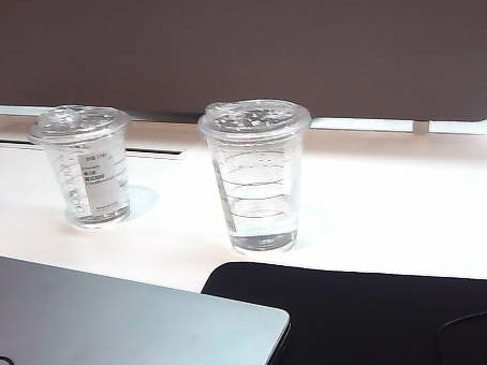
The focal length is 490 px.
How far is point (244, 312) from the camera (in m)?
0.333
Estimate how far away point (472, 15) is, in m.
0.592
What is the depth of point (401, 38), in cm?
62.8
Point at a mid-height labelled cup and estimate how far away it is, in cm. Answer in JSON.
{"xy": [254, 136], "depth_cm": 37.4}
